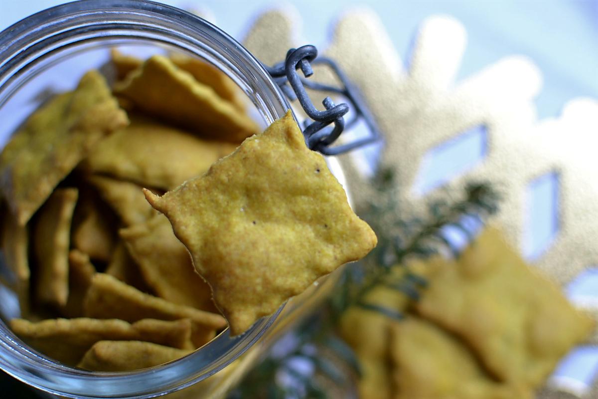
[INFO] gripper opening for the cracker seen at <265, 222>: 0.039 metres
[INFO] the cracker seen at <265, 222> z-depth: 0.215 metres
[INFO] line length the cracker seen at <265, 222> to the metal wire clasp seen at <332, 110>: 0.033 metres
